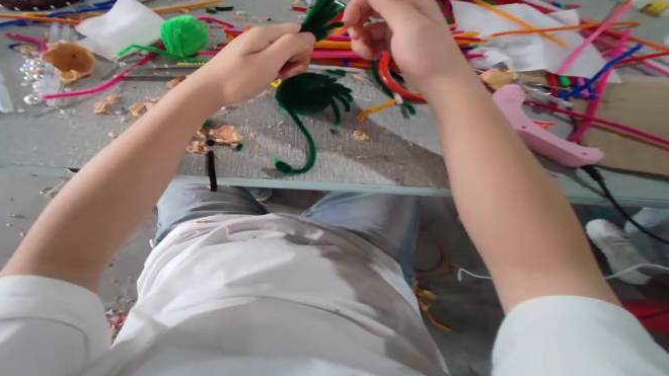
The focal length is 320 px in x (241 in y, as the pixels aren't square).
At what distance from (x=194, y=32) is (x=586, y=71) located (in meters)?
0.505

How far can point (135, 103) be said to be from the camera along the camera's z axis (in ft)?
1.016

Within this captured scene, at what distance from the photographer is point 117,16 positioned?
1.135 ft

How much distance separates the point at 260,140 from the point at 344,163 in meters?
0.090

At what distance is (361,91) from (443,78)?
136mm

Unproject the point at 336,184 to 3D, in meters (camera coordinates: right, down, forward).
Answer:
(0.001, -0.005, 0.312)

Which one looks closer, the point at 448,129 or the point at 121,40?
the point at 448,129

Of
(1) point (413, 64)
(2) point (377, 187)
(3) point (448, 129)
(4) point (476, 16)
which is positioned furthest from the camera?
(4) point (476, 16)

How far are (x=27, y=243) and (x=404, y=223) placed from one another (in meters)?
0.530

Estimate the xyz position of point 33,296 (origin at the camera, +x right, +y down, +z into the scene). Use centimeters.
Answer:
(-19.4, 9.5, 18.7)

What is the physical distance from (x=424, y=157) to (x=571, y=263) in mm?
152

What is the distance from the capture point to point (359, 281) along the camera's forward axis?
16.06 inches

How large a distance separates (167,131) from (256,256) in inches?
8.84

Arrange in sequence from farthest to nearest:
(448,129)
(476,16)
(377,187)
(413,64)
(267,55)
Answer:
(476,16) > (377,187) > (448,129) > (413,64) > (267,55)

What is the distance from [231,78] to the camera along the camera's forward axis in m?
0.226

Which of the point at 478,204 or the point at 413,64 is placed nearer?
the point at 413,64

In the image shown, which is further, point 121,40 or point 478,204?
point 121,40

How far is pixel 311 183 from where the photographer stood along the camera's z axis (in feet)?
1.007

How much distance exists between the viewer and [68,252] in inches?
8.54

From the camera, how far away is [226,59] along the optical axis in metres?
0.220

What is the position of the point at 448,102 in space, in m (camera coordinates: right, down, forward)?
(0.091, -0.093, 0.273)

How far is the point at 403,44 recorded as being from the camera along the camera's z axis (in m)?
0.241

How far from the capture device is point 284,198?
47.07 inches
